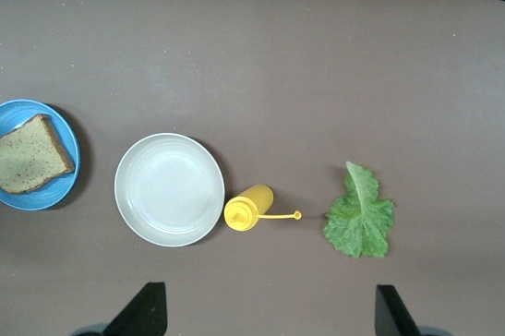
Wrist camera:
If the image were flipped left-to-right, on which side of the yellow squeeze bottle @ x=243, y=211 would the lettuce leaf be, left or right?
Left

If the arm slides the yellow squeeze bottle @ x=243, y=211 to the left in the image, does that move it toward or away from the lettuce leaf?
Away from

